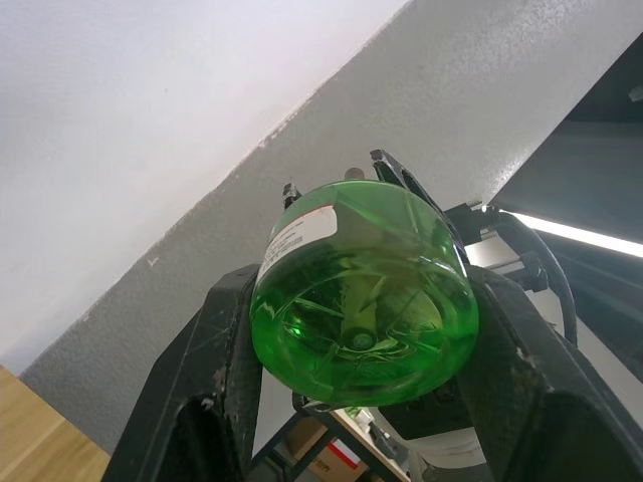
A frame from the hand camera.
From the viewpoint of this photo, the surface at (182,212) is 60.0 cm away.
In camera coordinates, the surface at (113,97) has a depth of 26.4 cm.
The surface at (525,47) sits 76.5 cm from the camera.
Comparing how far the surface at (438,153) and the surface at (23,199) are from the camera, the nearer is the surface at (23,199).
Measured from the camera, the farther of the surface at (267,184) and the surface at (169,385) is the surface at (267,184).
